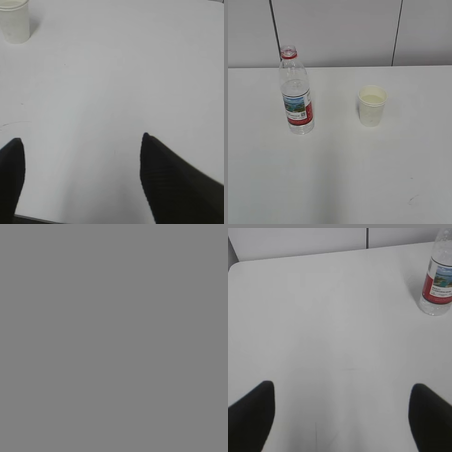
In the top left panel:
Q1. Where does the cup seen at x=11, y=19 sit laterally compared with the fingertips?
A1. 13 cm left, approximately.

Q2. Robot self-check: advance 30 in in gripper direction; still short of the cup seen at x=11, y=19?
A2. no

